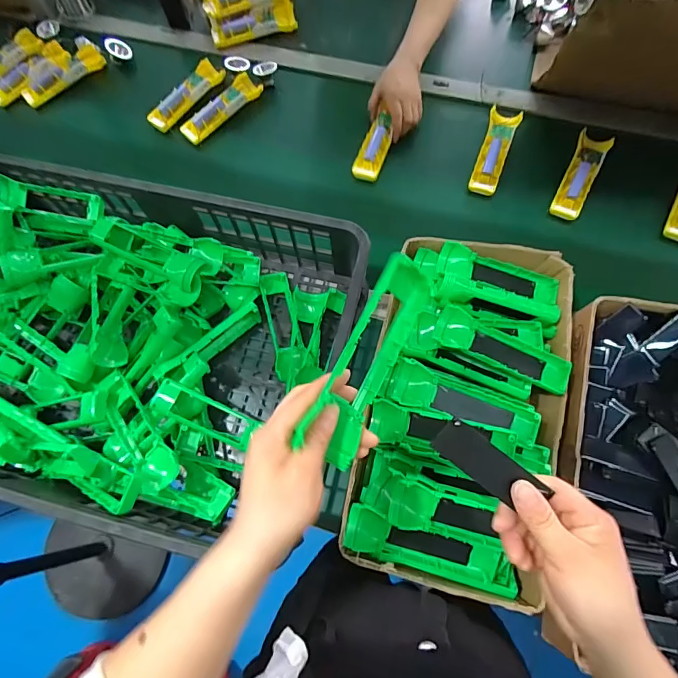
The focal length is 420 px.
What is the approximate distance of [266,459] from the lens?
0.284 metres

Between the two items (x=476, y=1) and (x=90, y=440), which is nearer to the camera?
(x=90, y=440)

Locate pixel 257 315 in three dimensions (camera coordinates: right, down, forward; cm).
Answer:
(-12.1, -3.5, 62.3)

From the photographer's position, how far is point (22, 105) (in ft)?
2.580

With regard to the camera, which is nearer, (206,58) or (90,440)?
(90,440)

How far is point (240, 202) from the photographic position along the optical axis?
1.785ft

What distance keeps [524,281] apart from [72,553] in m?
1.299

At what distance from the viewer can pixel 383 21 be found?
82.8 cm

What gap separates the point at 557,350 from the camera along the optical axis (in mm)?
526

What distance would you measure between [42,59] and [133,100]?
152 millimetres

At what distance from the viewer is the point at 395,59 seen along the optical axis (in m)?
0.694

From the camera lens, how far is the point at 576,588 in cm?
27.5

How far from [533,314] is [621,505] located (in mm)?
244

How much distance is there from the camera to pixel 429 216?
27.72 inches

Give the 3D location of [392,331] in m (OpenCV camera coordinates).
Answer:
(0.043, -0.006, 0.336)

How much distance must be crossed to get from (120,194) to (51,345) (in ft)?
0.775

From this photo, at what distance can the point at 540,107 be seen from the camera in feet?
2.375

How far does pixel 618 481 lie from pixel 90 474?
24.47 inches

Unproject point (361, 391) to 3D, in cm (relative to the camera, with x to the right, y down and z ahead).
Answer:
(1.8, 4.0, 32.6)

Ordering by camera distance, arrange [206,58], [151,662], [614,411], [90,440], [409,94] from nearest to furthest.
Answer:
[151,662], [614,411], [90,440], [409,94], [206,58]

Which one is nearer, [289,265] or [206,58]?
[289,265]

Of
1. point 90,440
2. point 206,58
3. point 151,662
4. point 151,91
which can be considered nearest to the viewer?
point 151,662

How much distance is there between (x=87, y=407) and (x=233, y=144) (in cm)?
49.6
